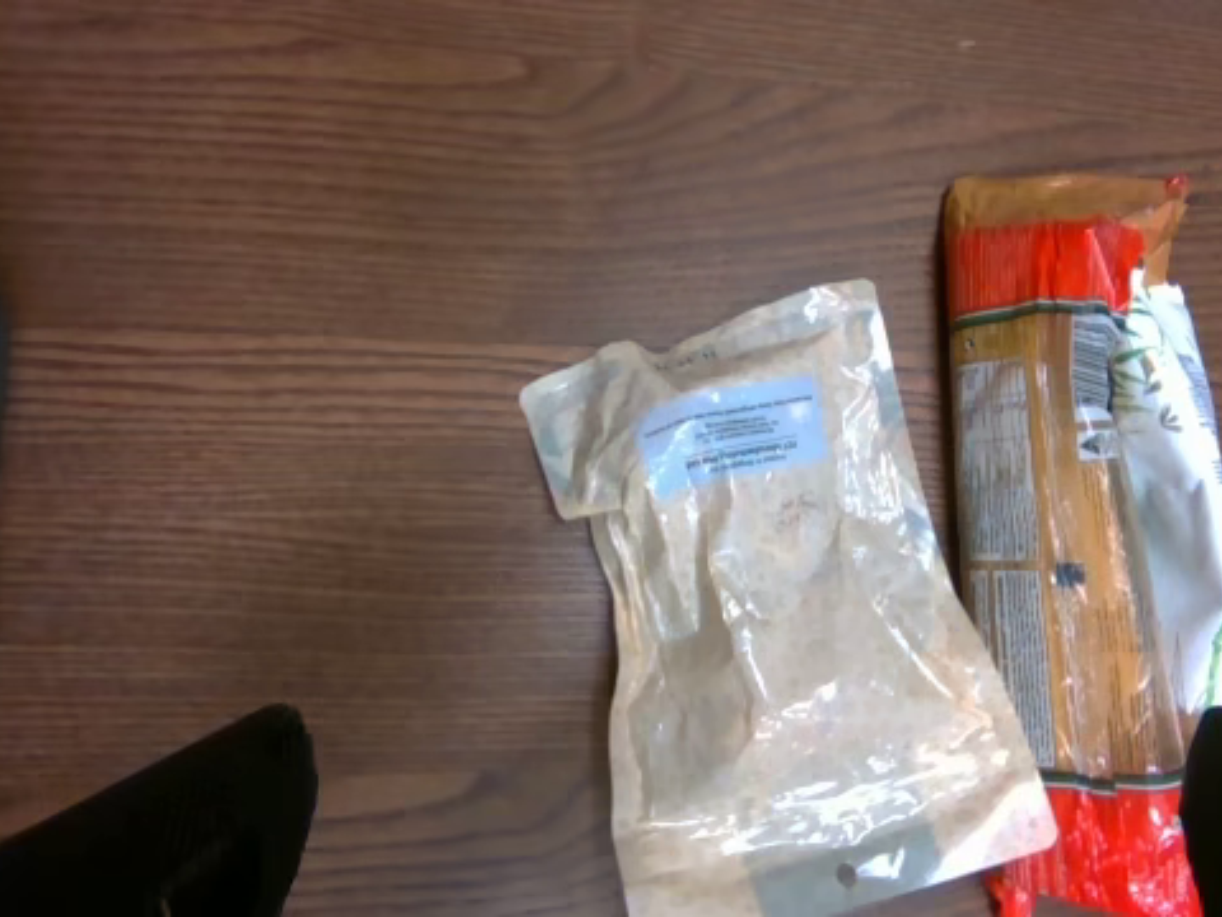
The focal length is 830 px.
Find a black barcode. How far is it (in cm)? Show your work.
Location: (1095, 332)
Endpoints: (1095, 314), (1095, 406)
Apparent span = 406 − 314 = 92 px
Physical span ≈ 3.5 cm
Distance = focal length × physical span / apparent span = 830 × 3.5 / 92 = 31.6 cm
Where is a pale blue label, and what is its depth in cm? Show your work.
Location: (726, 431)
Endpoints: (720, 388), (741, 472)
Apparent span = √((741 − 720)² + (472 − 388)²) = 87 px
Physical span ≈ 3.2 cm
Distance = focal length × physical span / apparent span = 830 × 3.2 / 87 = 30.5 cm
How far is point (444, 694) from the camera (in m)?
0.31
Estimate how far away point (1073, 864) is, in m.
0.31
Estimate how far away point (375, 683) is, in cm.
30.3
